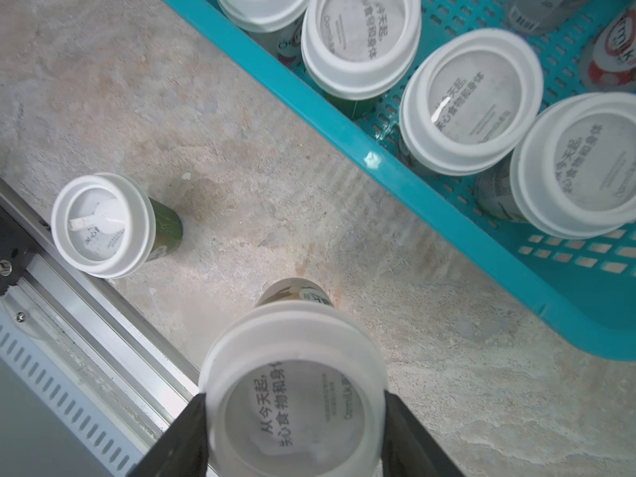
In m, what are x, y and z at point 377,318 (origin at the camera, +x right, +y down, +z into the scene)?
(0.052, 0.068, 0.243)

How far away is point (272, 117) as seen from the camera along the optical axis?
25.0 centimetres

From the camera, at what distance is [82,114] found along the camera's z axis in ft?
0.85

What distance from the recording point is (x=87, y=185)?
6.86 inches

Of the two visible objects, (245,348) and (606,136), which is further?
(606,136)

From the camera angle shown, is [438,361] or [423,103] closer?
[423,103]

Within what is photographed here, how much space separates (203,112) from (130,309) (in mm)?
197

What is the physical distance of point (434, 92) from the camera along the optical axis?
17.1 cm

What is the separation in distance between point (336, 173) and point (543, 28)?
0.18 meters

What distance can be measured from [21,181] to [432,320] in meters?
0.43

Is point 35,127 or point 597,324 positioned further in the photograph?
point 35,127

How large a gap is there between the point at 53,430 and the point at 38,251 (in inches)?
6.97

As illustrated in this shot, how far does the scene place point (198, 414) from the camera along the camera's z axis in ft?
0.24

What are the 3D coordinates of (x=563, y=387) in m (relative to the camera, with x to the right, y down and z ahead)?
(0.203, 0.116, 0.236)

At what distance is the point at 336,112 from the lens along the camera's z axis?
0.461 feet

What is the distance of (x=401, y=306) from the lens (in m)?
0.24

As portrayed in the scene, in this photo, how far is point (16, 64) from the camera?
26.2 centimetres
